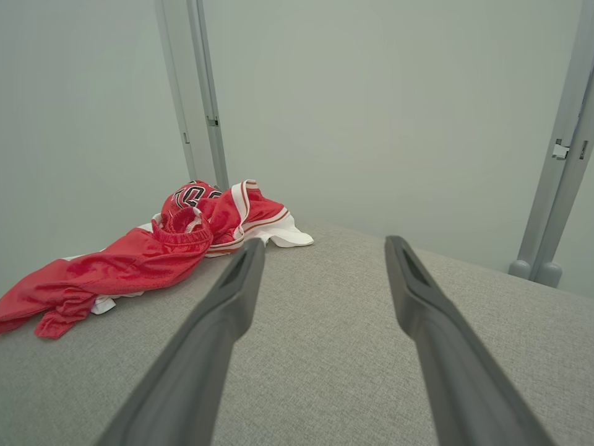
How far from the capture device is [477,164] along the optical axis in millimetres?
602

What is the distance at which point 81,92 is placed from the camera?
2.485 ft

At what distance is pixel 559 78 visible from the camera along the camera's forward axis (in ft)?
1.560

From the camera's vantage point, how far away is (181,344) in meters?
0.068

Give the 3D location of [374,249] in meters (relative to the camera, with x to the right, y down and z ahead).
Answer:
(0.118, 0.041, 0.453)

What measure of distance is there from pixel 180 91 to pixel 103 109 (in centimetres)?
23.3

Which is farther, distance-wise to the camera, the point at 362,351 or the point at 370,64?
the point at 370,64

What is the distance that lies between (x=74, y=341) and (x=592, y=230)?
0.828 meters

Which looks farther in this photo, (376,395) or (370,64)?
(370,64)

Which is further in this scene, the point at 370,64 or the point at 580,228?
the point at 370,64

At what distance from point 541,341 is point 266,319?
0.268 meters

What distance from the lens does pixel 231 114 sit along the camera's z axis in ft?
3.255

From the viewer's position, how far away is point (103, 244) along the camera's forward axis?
2.863ft

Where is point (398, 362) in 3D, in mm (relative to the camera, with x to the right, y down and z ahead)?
(89, 121, 258)

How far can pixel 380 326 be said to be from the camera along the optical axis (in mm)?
298

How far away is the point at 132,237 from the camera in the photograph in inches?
15.90

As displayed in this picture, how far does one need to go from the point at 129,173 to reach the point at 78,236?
0.212 meters

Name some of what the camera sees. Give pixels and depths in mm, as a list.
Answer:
- garment (153, 253): 369 mm
